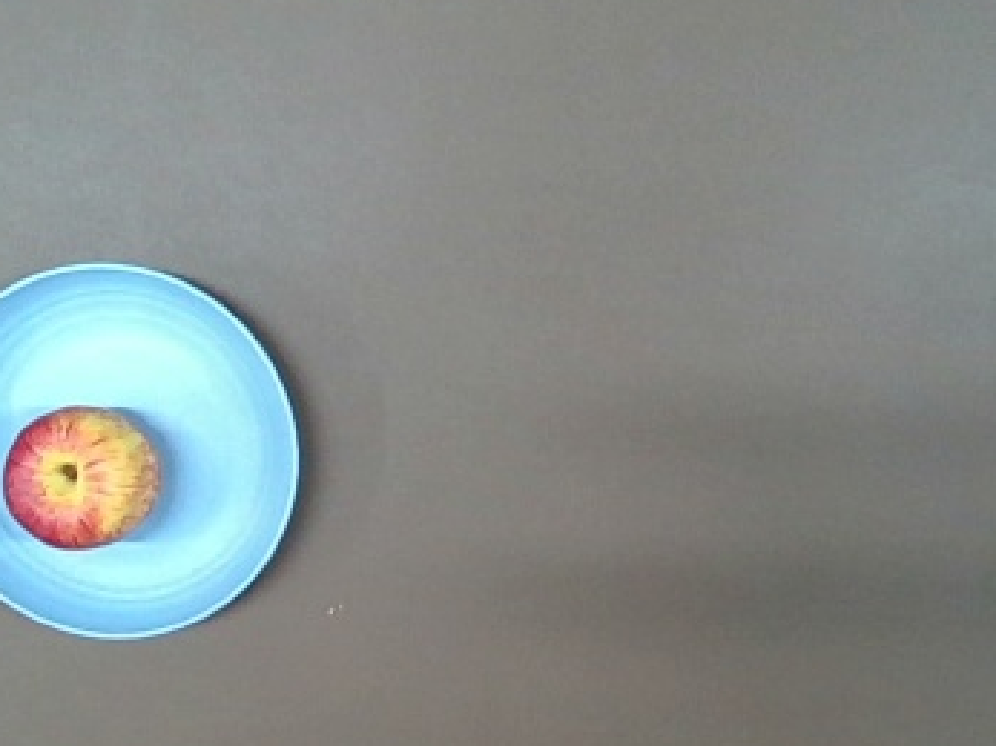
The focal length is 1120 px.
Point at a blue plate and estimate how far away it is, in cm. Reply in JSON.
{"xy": [130, 340], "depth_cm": 59.2}
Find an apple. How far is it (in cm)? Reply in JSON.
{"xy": [78, 463], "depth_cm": 54.5}
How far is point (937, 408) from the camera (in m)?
0.603
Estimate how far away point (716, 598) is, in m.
0.620
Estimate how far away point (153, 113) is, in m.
0.576
